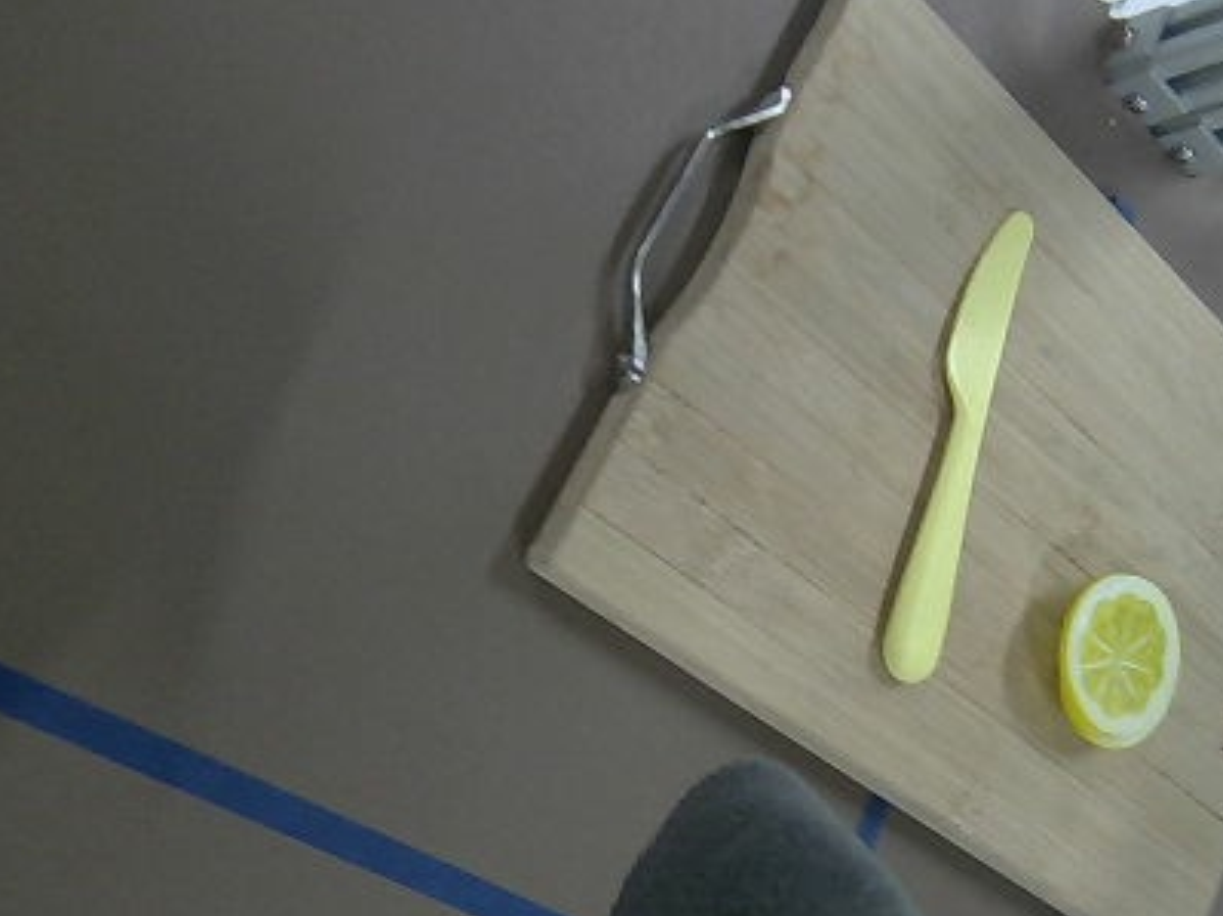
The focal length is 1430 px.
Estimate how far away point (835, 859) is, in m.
0.179
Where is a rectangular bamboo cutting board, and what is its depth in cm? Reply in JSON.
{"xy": [737, 507], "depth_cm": 43.2}
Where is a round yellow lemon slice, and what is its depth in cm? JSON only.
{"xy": [1117, 629], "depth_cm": 50.6}
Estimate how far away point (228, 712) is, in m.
0.358
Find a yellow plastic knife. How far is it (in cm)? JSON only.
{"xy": [914, 635], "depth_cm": 46.3}
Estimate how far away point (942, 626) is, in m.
0.471
